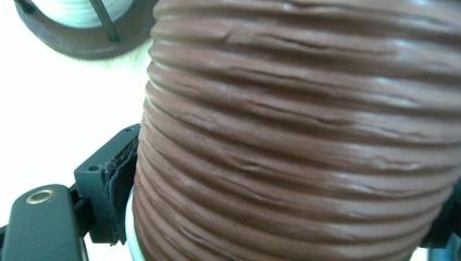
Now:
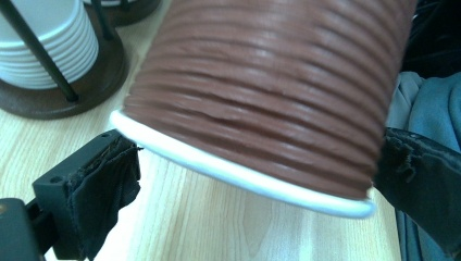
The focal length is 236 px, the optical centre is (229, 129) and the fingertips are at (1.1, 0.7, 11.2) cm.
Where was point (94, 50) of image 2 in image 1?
out of view
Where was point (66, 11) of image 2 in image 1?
out of view
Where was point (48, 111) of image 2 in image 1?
[92, 50]
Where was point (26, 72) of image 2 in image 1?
[73, 9]
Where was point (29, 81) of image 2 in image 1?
[75, 18]
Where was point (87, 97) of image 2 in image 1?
[128, 38]
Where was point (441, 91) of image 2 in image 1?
out of view
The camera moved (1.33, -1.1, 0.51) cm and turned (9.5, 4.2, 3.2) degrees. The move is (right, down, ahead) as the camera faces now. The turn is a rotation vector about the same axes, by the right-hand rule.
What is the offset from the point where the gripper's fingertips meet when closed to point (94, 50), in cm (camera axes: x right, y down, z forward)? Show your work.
In image 1: out of view, so can't triangulate
Depth ≈ 18.6 cm
Right of the camera ≈ -10.8 cm
Down from the camera ≈ -6.3 cm
Offset = (right, down, depth) − fingertips = (-10.8, -6.3, 18.6) − (1.1, 0.7, 11.2) = (-11.9, -7.0, 7.4) cm
Would the fingertips close on that exact spot? no
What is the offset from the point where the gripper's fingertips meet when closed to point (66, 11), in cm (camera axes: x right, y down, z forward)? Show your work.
In image 1: out of view, so can't triangulate
Depth ≈ 14.7 cm
Right of the camera ≈ -10.2 cm
Down from the camera ≈ -7.5 cm
Offset = (right, down, depth) − fingertips = (-10.2, -7.5, 14.7) − (1.1, 0.7, 11.2) = (-11.3, -8.2, 3.5) cm
Would the fingertips close on that exact spot? no
